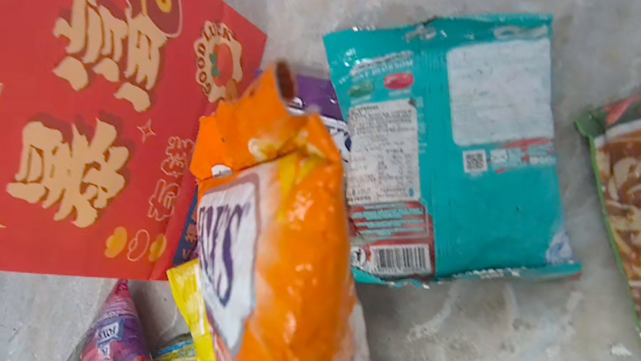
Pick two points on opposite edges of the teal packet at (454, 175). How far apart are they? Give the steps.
Actual size ≈ 14.7 cm
Edge pixels: (436, 18), (466, 276)
Apparent size = sqrt((466 - 436)^2 + (276 - 18)^2) = 260 px
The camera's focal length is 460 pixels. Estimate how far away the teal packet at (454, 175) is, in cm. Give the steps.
Depth = focal length * actual size / apparent size = 460 * 14.7 / 260 = 26.0 cm
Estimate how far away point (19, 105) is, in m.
0.24
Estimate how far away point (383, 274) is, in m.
0.28
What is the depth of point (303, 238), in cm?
7.7
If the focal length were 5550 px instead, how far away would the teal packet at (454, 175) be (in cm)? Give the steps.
Depth = focal length * actual size / apparent size = 5550 * 14.7 / 260 = 313.8 cm
